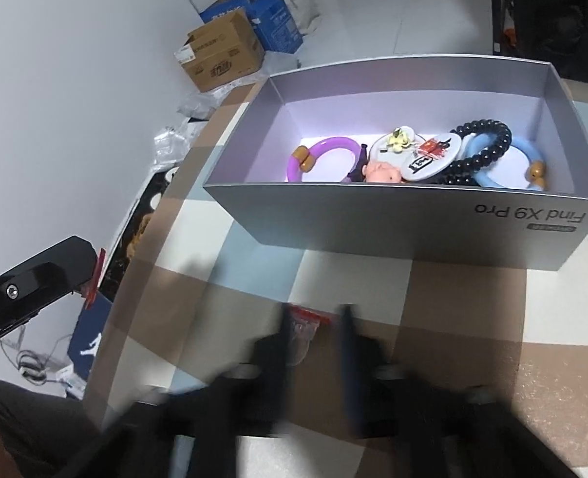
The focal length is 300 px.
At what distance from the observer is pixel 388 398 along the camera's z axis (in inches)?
2.58

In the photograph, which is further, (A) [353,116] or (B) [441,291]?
(A) [353,116]

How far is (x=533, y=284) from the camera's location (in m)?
0.113

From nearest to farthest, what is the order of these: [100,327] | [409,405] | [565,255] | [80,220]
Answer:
[409,405]
[565,255]
[100,327]
[80,220]

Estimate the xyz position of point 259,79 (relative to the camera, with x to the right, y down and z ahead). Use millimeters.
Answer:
(-128, -549, 934)

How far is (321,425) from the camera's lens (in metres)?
0.125

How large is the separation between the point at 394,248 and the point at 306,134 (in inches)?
4.72

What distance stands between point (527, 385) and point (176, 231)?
255mm

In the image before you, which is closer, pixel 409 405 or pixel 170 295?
pixel 409 405

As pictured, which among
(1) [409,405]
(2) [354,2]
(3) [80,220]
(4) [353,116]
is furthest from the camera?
(2) [354,2]

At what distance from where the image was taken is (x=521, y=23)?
284mm

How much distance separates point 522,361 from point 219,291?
6.97 inches

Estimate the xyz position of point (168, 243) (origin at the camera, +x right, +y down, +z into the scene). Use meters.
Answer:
(-0.103, 0.004, 0.231)

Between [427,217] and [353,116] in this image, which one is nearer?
[427,217]

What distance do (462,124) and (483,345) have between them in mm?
134

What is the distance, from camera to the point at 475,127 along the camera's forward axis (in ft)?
0.500

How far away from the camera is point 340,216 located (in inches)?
5.18

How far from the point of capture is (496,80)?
12.3 centimetres

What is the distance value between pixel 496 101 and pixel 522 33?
15.02 inches

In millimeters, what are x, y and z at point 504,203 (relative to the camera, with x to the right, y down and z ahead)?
(73, -12, 86)

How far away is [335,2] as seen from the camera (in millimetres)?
1393

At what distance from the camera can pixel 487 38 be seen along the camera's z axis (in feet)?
2.578

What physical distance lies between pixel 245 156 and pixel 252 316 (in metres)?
0.093
